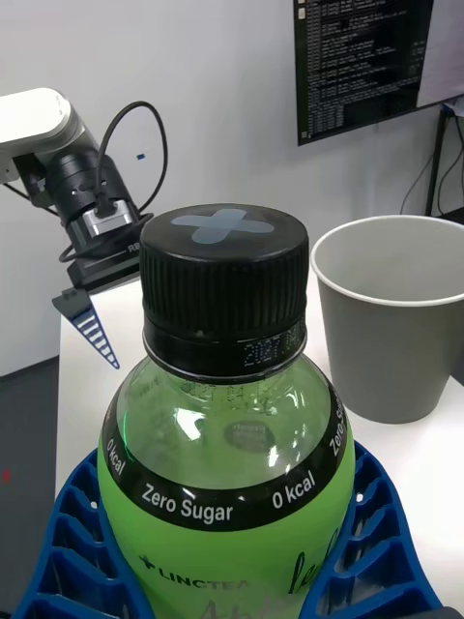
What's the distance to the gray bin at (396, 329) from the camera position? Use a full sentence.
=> From where the picture was taken, the gray bin at (396, 329) is about 40.7 cm away.
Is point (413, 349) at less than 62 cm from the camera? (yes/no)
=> Yes.
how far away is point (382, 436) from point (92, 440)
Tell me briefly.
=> Straight-line distance, point (92, 440) to point (382, 436): 43.1 cm.
